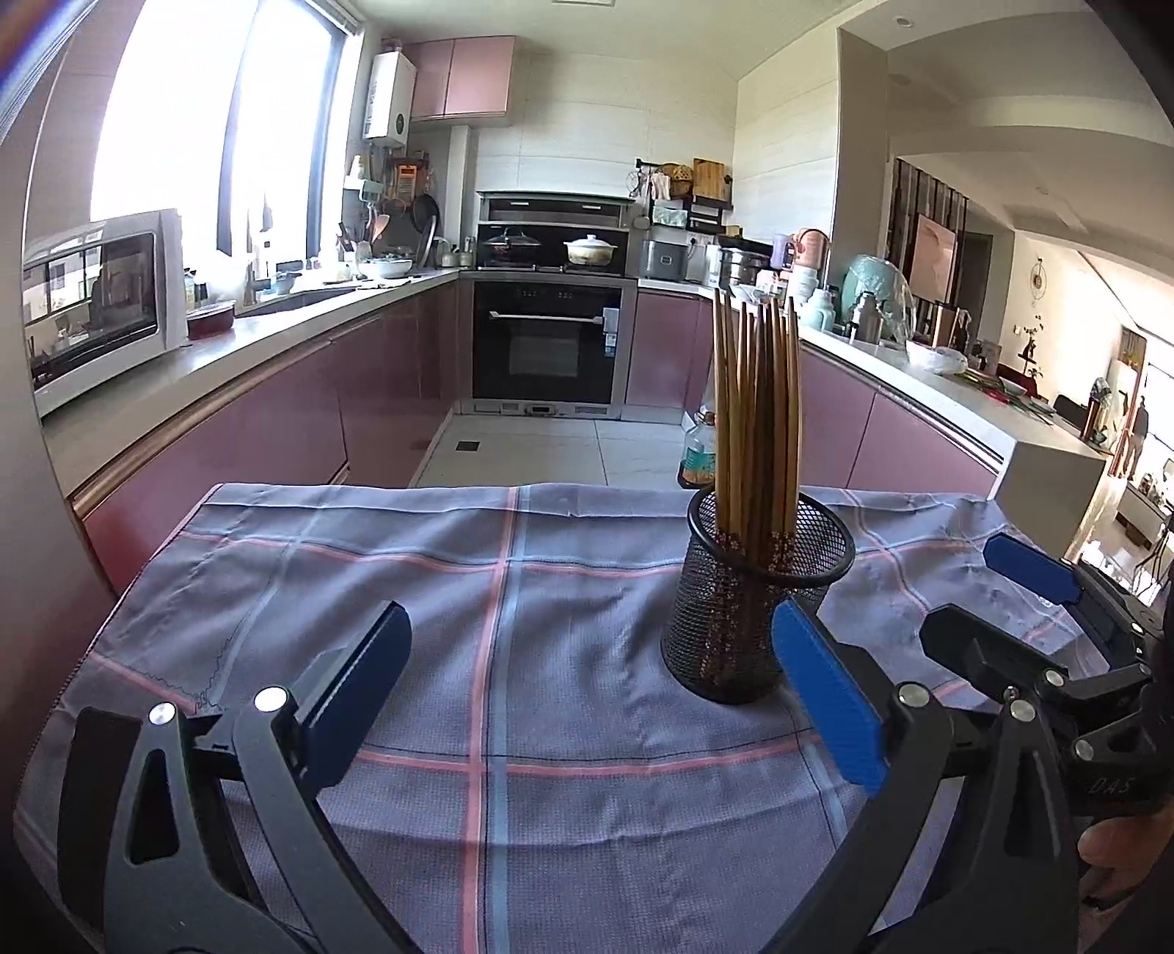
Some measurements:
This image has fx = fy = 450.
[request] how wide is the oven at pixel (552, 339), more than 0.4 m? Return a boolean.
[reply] True
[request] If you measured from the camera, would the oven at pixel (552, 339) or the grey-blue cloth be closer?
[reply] The grey-blue cloth
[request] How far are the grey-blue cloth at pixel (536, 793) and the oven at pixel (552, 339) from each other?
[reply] 2.28 m
